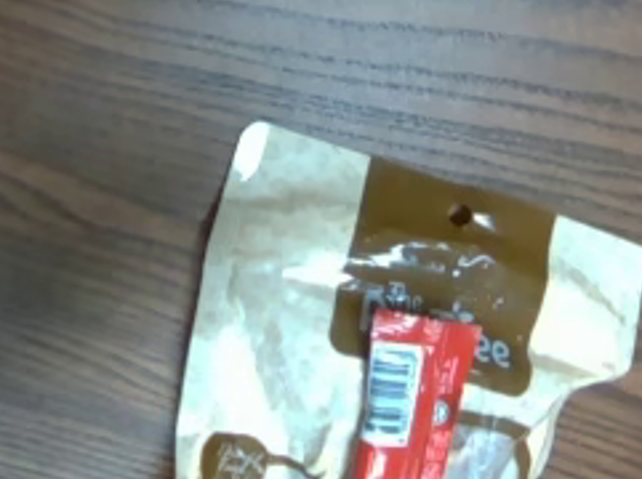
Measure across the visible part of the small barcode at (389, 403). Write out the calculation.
Real size ≈ 3.3 cm
Opposite edges: (383, 446), (398, 343)
Size in pixels = √((398 − 383)² + (446 − 343)²) = 104 px
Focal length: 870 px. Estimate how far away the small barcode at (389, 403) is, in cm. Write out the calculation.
Depth = focal length × real size ÷ size in pixels = 870 × 3.3 ÷ 104 = 27.6 cm
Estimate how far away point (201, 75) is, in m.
0.28
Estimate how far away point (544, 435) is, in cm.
30.8
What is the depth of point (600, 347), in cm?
29.8
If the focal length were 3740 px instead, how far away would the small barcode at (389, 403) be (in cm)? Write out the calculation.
Depth = focal length × real size ÷ size in pixels = 3740 × 3.3 ÷ 104 = 118.7 cm
